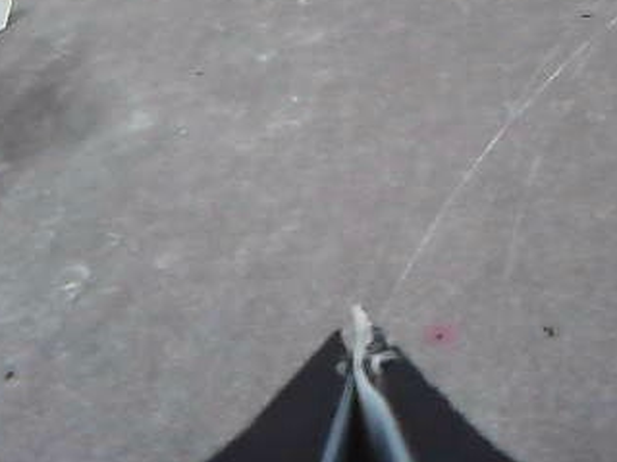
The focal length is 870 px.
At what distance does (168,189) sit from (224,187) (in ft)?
0.094

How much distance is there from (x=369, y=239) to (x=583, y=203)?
0.088 m

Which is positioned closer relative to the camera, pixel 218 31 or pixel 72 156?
pixel 72 156

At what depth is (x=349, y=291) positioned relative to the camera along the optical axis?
332 mm

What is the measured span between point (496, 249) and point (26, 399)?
0.182 m

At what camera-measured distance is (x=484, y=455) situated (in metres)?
0.092

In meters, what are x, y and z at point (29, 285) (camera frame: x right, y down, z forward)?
(-0.117, 0.023, 0.378)

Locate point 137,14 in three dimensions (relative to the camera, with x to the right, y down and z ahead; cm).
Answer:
(-12.2, -15.5, 62.3)

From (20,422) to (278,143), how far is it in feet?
0.606

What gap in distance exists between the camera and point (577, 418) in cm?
26.4

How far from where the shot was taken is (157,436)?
295 mm

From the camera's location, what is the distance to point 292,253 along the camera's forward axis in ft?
1.180

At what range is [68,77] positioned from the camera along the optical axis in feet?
1.818

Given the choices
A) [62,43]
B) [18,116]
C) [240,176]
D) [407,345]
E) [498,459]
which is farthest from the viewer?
[62,43]

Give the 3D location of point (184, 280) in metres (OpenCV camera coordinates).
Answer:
(-0.051, 0.020, 0.360)

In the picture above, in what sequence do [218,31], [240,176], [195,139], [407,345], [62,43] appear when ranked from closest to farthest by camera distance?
[407,345], [240,176], [195,139], [218,31], [62,43]

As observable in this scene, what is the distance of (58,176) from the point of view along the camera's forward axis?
45.2 centimetres

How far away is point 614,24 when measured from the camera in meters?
0.464

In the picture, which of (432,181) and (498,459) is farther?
(432,181)

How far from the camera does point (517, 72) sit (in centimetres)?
44.2

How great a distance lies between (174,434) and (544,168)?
189 millimetres

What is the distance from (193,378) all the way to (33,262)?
118mm

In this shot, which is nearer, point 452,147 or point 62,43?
point 452,147
